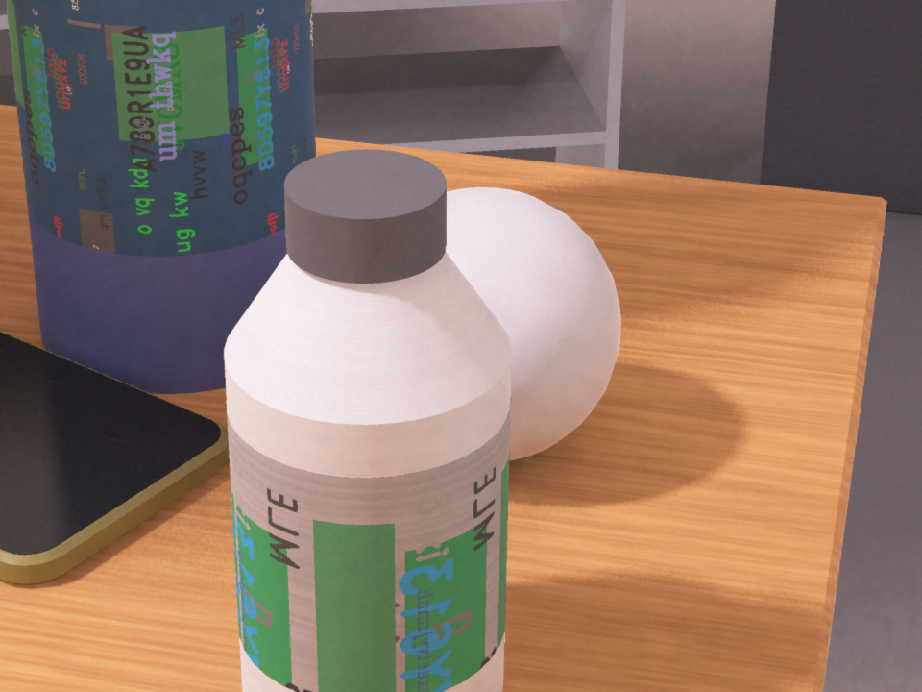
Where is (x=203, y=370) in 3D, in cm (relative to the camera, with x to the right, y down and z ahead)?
(-6.6, 0.6, 54.5)

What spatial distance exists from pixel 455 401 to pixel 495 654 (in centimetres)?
6.8

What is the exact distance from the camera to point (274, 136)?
527 millimetres

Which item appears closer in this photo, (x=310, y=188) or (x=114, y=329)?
(x=310, y=188)

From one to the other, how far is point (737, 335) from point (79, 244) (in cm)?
17.8

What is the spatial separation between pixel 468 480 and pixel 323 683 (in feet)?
0.17

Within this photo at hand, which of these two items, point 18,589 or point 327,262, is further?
point 18,589

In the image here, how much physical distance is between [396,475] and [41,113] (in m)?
0.18

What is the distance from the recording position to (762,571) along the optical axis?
0.48m

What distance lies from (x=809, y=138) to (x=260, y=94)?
158.8 cm

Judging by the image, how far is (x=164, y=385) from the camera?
0.55m

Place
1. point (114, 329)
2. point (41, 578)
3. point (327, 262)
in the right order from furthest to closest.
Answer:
point (114, 329) > point (41, 578) > point (327, 262)

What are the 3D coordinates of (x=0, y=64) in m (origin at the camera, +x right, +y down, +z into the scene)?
(-0.517, -0.316, 2.381)

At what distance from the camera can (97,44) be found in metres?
0.50

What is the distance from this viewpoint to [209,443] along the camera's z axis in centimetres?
51.2

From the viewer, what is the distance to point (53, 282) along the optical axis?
0.55 metres

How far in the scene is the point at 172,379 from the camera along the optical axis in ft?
1.79

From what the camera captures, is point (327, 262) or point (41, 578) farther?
point (41, 578)

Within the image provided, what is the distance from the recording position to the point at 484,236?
485 millimetres

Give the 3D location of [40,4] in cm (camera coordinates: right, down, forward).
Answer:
(-10.0, -8.1, 50.4)

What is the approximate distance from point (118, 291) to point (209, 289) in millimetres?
23

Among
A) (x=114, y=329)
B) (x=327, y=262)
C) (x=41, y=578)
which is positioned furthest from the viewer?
(x=114, y=329)

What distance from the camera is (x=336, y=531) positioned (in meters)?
0.40
